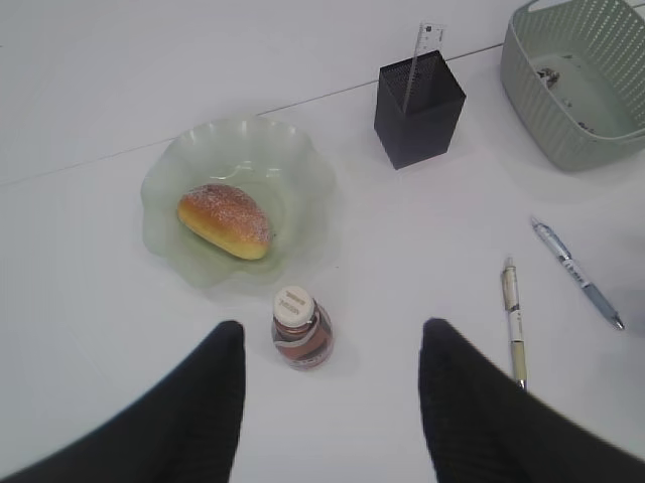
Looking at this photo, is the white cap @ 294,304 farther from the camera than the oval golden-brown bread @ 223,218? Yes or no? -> no
